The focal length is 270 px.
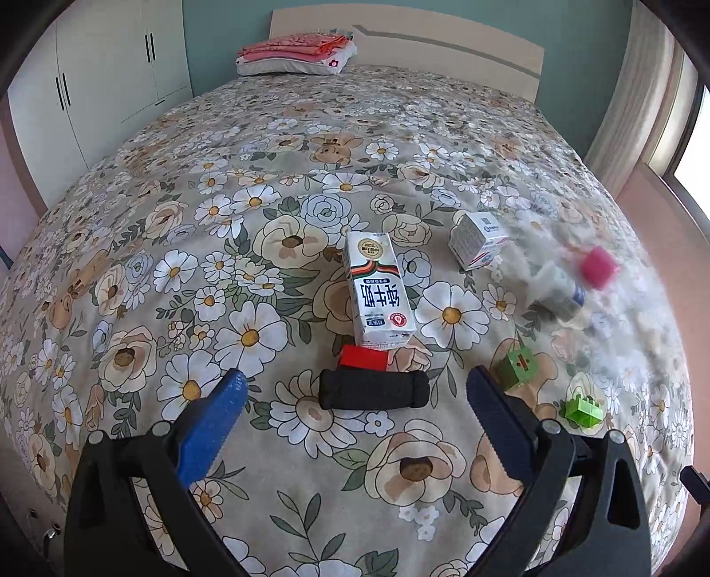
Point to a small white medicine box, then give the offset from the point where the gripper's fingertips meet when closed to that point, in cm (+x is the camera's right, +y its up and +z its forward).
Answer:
[475,240], offset (12.9, 9.5, 14.4)

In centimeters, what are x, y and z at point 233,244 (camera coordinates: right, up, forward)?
(-15.2, 6.2, 30.2)

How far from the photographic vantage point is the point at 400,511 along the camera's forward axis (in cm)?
15.5

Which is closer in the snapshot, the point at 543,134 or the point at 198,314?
the point at 198,314

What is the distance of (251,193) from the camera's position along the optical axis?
36.0cm

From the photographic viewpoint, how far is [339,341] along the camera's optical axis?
0.812 ft

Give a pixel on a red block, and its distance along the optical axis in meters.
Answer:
(364, 357), 0.224 meters

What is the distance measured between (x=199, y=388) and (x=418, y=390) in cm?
19.0

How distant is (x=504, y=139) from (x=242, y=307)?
833 millimetres

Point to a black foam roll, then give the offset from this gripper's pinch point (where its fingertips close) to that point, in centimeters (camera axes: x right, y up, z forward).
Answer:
(374, 389), offset (1.3, -3.7, 6.9)

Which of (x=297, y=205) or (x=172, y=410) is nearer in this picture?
(x=172, y=410)

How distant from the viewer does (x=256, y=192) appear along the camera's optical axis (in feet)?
1.189

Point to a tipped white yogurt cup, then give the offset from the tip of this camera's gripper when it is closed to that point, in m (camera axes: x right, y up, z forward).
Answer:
(557, 289), offset (0.224, 0.042, 0.114)

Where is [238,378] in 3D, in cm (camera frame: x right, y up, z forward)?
(-5.1, -3.5, 10.3)

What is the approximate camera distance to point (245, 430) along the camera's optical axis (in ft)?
0.620

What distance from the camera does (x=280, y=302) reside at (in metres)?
0.263

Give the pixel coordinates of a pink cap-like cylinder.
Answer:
(599, 267)

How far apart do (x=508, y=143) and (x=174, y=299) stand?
868mm

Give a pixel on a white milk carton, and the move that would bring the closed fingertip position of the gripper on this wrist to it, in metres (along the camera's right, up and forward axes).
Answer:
(380, 291), offset (0.020, 0.038, 0.113)

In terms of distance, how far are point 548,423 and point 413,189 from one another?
15.08 inches

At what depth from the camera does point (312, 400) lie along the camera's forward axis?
212mm

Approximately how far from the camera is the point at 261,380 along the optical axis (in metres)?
0.218

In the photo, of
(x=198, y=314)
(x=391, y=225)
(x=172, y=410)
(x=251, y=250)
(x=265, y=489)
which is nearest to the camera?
(x=265, y=489)
